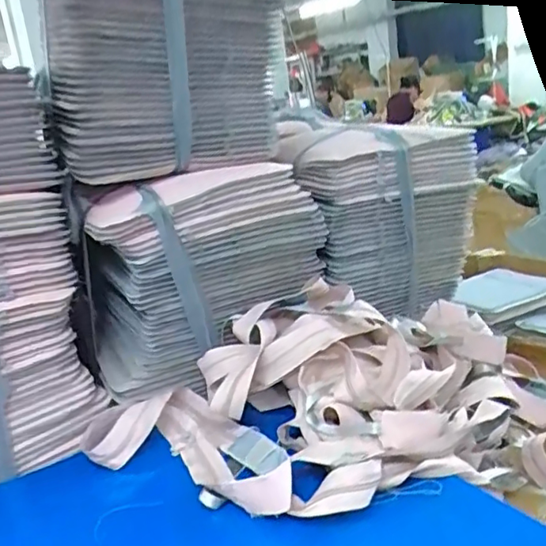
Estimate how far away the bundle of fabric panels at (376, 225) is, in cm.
95.2
